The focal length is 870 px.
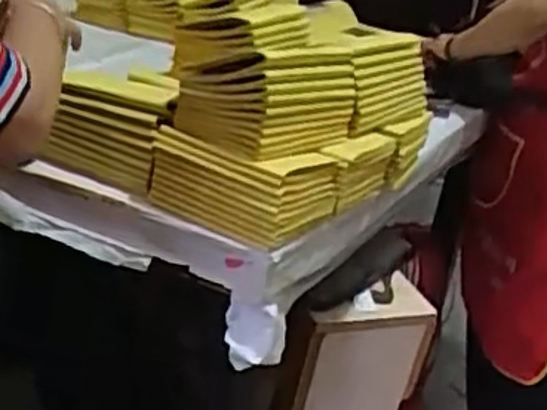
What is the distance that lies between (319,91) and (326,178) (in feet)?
0.319

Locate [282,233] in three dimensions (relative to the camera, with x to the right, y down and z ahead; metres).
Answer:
(0.009, 0.028, 0.858)

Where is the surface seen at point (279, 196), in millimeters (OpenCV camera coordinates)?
(6, -9, 841)

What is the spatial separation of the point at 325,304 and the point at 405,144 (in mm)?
272

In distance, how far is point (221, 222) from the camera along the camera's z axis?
0.886 m

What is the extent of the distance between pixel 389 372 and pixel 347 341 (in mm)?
75

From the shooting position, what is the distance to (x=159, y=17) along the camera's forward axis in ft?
5.085

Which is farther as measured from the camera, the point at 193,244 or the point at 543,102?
the point at 543,102

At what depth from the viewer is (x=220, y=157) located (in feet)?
2.868

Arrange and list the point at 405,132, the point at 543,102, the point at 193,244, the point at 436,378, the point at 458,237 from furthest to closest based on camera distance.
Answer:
1. the point at 436,378
2. the point at 458,237
3. the point at 543,102
4. the point at 405,132
5. the point at 193,244

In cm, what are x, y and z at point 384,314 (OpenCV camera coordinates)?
(15.0, 14.9, 118.9)

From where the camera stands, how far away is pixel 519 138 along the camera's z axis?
4.394 feet

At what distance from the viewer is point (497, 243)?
1.440m

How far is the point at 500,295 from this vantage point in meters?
1.445

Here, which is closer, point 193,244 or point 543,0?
point 193,244

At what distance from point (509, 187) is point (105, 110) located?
722mm

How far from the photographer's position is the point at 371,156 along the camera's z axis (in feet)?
3.165

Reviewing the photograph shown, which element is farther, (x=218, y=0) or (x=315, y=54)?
(x=218, y=0)

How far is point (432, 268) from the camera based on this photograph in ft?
5.315

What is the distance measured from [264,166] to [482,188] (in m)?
0.692

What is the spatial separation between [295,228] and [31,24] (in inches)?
15.04

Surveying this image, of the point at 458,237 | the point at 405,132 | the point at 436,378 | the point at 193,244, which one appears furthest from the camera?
the point at 436,378

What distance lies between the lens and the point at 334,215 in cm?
93.8
